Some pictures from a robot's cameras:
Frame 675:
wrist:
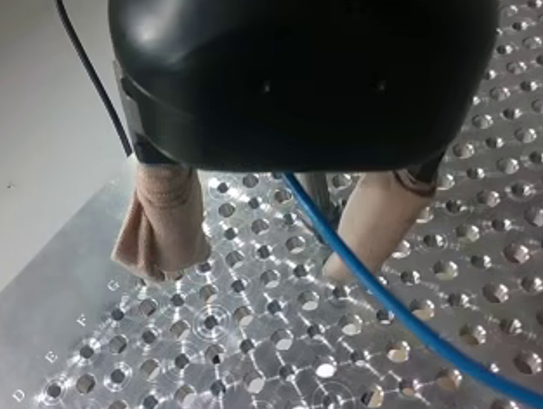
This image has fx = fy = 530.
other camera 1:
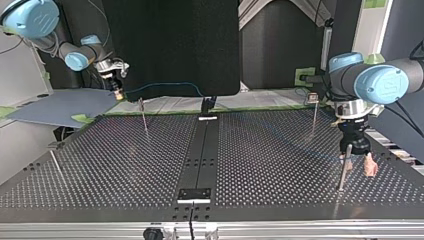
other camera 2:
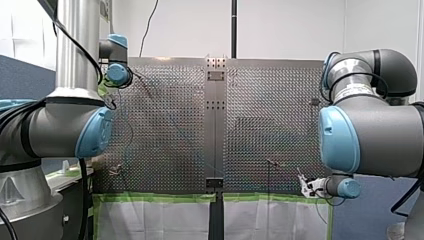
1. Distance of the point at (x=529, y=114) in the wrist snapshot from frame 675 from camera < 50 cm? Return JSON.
{"result": true}
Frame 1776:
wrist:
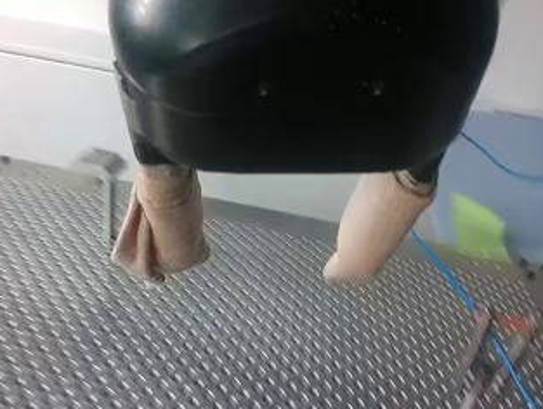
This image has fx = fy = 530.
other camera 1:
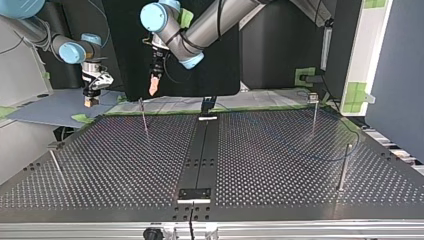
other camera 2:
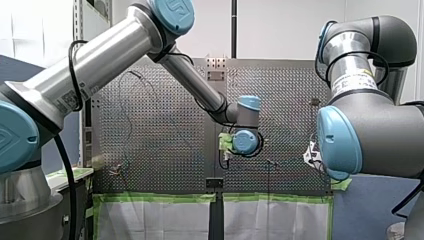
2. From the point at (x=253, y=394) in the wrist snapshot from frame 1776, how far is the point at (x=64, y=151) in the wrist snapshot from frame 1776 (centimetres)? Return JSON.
{"result_cm": 91.2}
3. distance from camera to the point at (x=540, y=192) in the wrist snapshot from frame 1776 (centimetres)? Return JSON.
{"result_cm": 93.3}
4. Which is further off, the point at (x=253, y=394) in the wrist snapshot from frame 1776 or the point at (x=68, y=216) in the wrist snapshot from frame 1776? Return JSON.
{"result": "point at (x=68, y=216) in the wrist snapshot from frame 1776"}
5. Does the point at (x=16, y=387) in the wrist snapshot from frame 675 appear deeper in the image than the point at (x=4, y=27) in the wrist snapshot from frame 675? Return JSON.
{"result": false}
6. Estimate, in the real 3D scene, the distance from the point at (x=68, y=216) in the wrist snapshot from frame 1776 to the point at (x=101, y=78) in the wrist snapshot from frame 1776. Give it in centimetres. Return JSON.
{"result_cm": 56.6}
